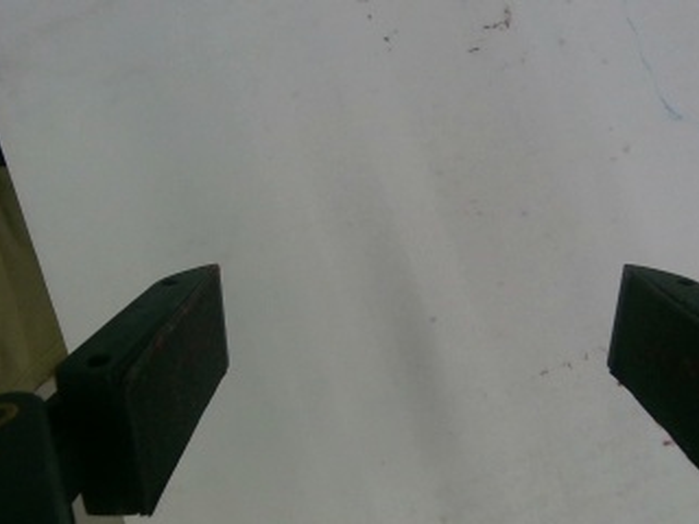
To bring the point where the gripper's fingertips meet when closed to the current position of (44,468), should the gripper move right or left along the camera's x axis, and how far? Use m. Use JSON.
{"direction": "left", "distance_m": 0.048}

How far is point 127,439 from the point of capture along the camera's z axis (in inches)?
2.55

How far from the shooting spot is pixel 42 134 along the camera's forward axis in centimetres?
22.8

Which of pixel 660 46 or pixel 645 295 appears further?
pixel 660 46

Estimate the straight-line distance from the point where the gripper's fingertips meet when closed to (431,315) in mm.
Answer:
110

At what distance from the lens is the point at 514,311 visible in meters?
0.216

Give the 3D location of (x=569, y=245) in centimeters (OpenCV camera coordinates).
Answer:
(10.2, -0.8, 21.6)

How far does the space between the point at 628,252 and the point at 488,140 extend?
0.083 meters

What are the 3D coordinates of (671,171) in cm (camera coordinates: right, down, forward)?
(15.1, -4.3, 21.4)

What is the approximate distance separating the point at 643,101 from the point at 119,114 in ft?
0.809

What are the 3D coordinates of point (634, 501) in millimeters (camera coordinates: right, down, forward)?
(132, 111, 211)

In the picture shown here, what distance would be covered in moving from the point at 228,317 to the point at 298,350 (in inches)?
1.40

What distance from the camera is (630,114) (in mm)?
216

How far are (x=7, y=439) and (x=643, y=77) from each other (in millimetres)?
263

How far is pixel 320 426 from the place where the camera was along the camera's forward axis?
0.718 ft

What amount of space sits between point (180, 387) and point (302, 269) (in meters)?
0.143

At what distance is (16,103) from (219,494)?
0.205 meters

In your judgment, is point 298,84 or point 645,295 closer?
point 645,295

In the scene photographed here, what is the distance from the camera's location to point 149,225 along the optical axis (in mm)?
225

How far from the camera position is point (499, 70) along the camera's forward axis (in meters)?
0.219

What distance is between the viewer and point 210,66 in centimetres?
22.5

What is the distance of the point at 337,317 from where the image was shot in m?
0.220

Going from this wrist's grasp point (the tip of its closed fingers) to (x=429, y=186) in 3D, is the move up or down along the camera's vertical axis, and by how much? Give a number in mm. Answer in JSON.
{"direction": "up", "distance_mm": 41}

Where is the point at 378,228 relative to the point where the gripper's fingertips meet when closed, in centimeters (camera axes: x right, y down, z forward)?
(-0.1, -2.2, 10.8)
